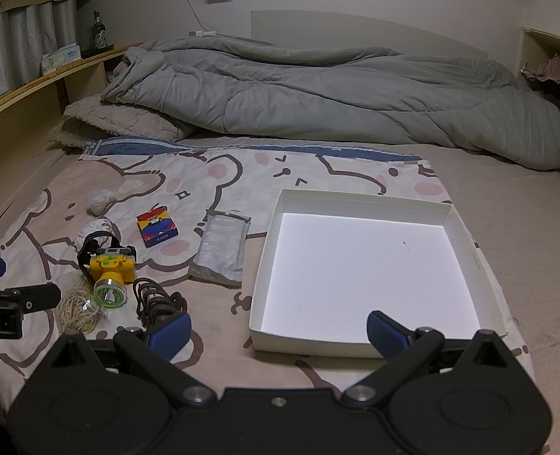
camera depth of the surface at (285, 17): 39 inches
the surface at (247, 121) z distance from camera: 30 inches
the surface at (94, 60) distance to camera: 31 inches
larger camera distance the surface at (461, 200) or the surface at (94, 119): the surface at (94, 119)
